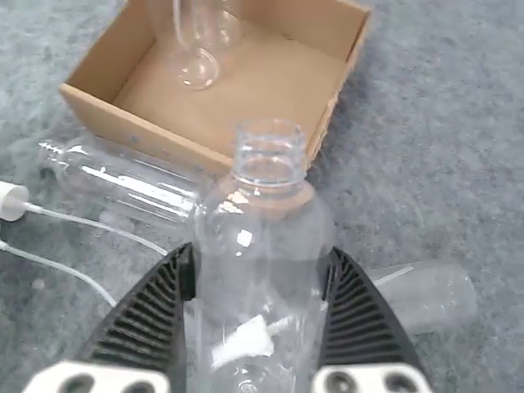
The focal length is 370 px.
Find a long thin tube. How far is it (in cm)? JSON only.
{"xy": [42, 262], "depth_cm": 24.4}
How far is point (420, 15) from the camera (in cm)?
32.2
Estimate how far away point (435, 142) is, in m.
0.28
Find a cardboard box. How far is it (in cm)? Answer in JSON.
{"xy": [291, 61], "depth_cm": 29.7}
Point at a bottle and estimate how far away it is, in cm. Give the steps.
Pixel: (263, 241)
Endpoints: (195, 255), (323, 257)
Apparent size = sqrt((323 - 195)^2 + (257 - 255)^2) = 128 px
Physical size ≈ 4.3 cm
Depth = focal length * physical size / apparent size = 370 * 4.3 / 128 = 12.4 cm
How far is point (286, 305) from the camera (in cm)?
12.4
